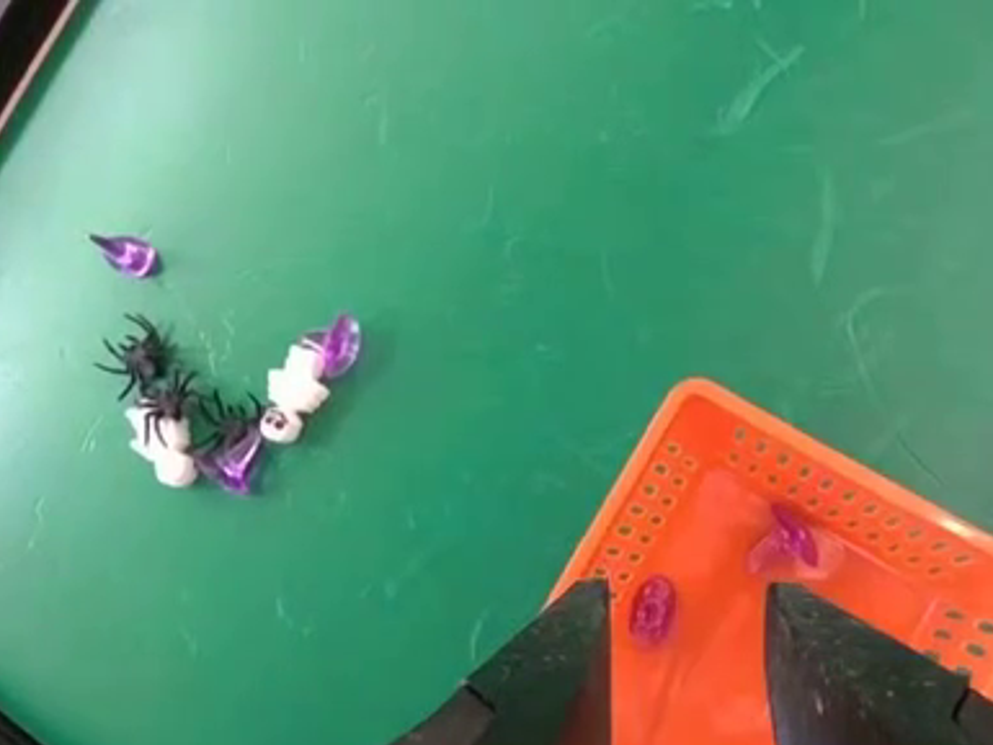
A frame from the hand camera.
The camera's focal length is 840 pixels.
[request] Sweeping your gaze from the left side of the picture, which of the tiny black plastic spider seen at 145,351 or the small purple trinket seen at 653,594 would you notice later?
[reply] the small purple trinket
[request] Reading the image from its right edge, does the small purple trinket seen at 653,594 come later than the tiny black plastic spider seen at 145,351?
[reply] no
